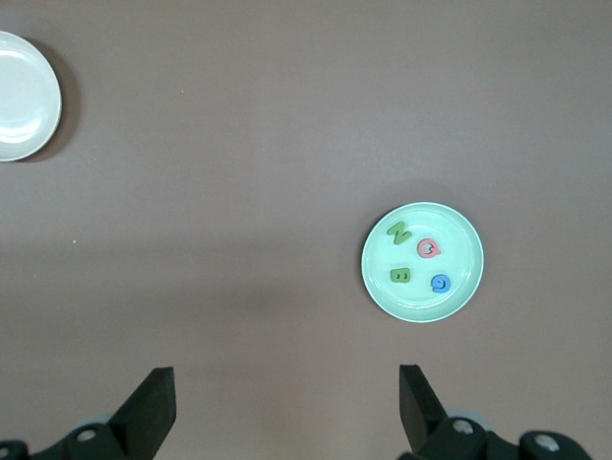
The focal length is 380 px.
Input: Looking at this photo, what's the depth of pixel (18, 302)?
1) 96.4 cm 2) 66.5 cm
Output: 2)
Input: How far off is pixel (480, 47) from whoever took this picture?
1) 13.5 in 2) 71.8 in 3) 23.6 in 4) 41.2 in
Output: 3)
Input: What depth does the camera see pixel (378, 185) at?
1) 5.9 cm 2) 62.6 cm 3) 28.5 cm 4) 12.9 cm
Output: 2)
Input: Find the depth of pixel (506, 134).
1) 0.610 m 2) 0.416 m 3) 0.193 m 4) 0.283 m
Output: 1)
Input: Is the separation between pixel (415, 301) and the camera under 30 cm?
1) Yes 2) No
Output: 2)
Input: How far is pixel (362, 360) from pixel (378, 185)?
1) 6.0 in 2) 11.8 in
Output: 2)
